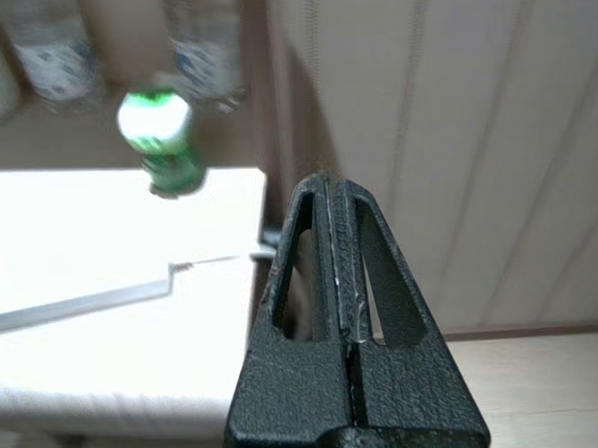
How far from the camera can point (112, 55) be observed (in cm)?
52.6

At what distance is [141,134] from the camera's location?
14.41 inches

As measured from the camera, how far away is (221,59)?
453mm

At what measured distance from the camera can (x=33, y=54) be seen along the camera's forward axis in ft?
1.501

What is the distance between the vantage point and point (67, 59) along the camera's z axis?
0.461 metres

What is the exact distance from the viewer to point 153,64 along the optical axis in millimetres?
534

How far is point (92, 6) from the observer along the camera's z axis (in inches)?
19.30

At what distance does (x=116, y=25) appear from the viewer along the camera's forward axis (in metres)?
0.504

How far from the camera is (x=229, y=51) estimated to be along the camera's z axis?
448mm
